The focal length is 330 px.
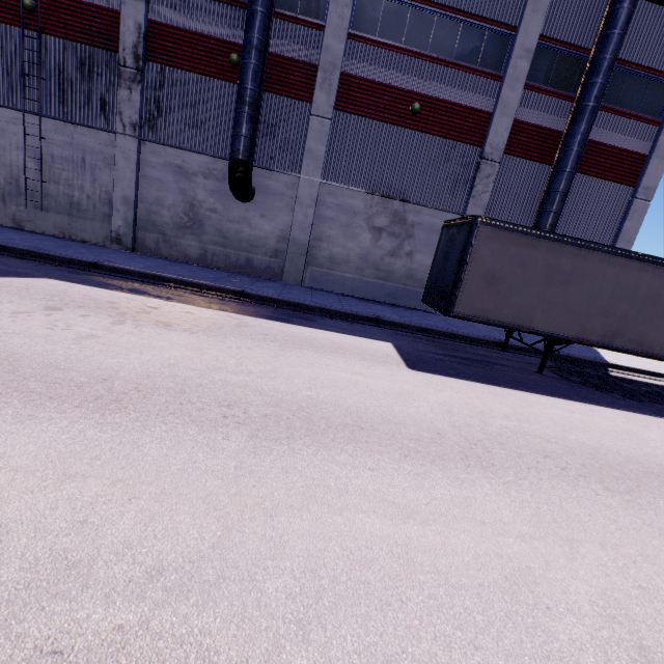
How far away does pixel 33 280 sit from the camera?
8695 mm

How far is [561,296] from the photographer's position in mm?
9562

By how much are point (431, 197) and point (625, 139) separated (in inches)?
372

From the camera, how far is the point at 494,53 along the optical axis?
1453 cm

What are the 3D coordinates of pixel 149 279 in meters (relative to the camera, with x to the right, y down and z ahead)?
(-6.29, -1.81, 11.46)

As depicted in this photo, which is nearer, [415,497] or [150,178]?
[415,497]

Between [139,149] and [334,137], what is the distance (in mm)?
8597

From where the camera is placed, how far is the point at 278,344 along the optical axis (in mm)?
7797

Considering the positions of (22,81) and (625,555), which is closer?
(625,555)

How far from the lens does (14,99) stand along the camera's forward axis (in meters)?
13.9

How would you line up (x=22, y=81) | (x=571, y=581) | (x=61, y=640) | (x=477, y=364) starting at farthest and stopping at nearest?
(x=22, y=81)
(x=477, y=364)
(x=571, y=581)
(x=61, y=640)

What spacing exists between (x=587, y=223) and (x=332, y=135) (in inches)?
523

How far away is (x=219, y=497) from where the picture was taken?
313cm

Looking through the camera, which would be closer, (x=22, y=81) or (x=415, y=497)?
(x=415, y=497)

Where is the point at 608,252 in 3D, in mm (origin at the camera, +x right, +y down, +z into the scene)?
(7710, -2213, 9258)

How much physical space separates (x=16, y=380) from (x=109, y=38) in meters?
16.4

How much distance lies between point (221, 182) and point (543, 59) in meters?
15.3

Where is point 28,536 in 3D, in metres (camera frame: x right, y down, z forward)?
(-2.21, 1.49, 2.42)

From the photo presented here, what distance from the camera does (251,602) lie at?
2.31 meters

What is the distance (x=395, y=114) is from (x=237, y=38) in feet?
24.0

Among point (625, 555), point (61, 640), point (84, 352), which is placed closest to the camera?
point (61, 640)

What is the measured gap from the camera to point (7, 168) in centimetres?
1456

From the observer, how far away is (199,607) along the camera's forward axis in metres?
2.21
